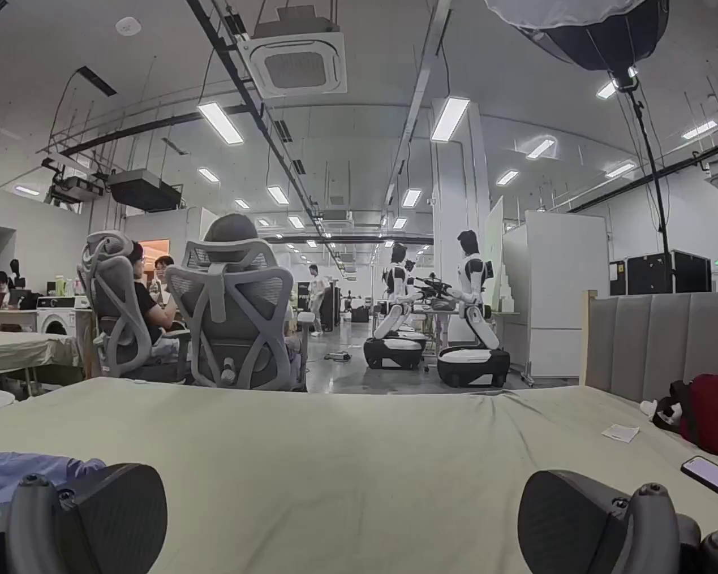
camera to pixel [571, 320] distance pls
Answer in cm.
284
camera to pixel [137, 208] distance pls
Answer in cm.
629
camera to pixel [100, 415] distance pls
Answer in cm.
62
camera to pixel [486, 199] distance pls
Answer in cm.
592
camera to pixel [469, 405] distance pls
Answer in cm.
89
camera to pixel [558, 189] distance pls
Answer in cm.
656
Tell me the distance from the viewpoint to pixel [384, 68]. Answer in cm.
475
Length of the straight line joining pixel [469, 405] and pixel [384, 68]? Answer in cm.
564
